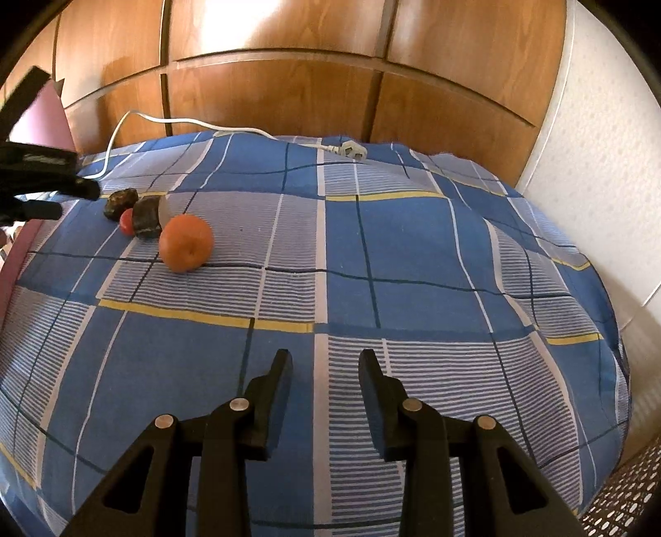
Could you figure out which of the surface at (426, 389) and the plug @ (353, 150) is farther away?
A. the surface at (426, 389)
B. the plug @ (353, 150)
B
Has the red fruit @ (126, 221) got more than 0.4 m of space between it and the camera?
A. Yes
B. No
B
